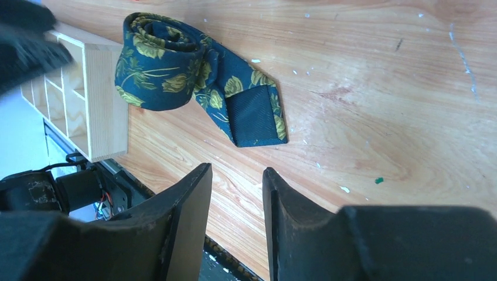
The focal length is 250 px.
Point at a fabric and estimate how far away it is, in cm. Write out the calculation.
Pixel: (176, 65)
Opposite edges: (123, 50), (282, 113)
Apparent span = sqrt((282 - 123)^2 + (113 - 50)^2) = 171 px
Actual span ≈ 13.1 cm
Depth = focal length * actual span / apparent span = 250 * 13.1 / 171 = 19.2 cm
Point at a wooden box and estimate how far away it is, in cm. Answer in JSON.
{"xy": [73, 95], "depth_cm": 36.6}
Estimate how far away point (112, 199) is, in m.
0.439
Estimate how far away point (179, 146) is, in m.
0.303
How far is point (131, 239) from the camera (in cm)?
4.9
